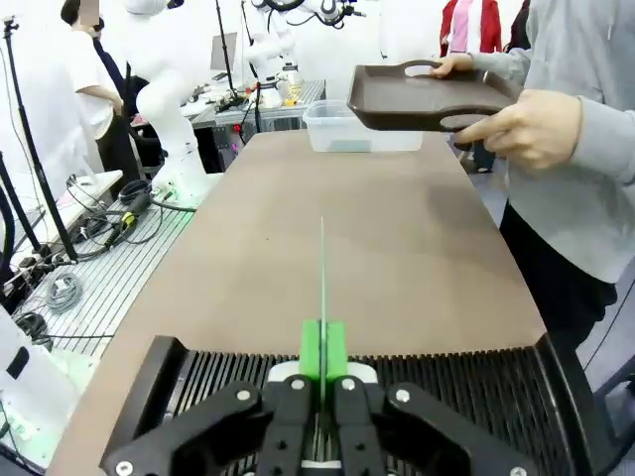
farther one between point (155,319) and point (356,17): Point (356,17)
point (407,83) camera distance: 60.9 cm
foreground pick, point (61,210) vs point (162,236): Point (162,236)
larger camera distance point (383,162) or point (212,376): Point (383,162)
line length point (61,210) to point (407,83): 122.0 cm
